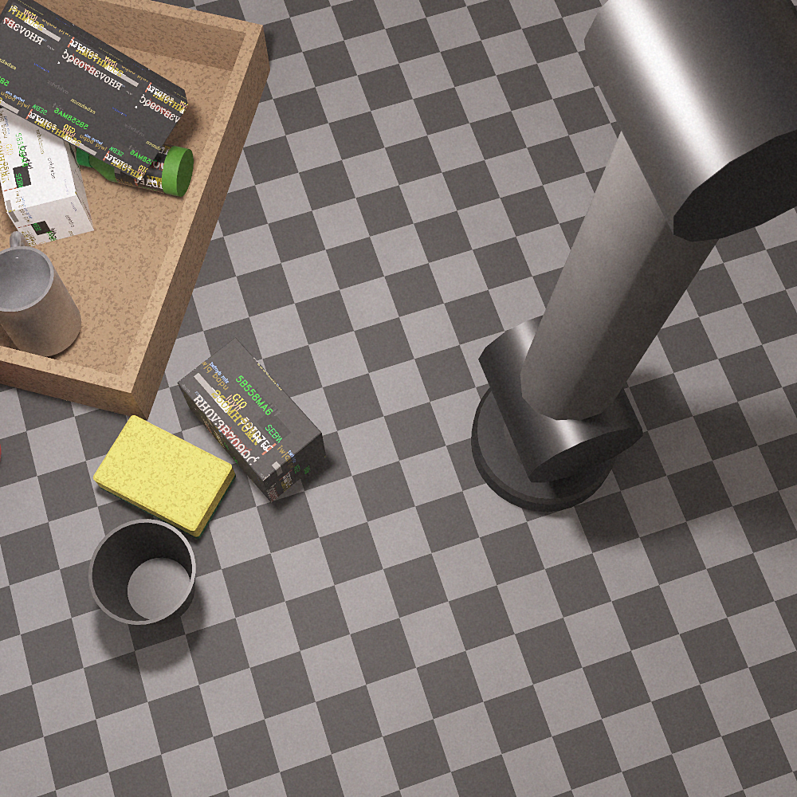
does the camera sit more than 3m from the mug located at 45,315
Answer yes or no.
No.
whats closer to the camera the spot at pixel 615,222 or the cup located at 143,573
The spot at pixel 615,222.
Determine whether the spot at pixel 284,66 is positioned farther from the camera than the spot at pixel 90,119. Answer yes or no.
Yes.
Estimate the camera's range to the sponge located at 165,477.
1.074m.
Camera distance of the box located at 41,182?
1.128m.
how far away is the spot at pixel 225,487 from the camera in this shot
1.090m.
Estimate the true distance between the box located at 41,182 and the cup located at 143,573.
0.379m.
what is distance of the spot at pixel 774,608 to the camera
1.067m.
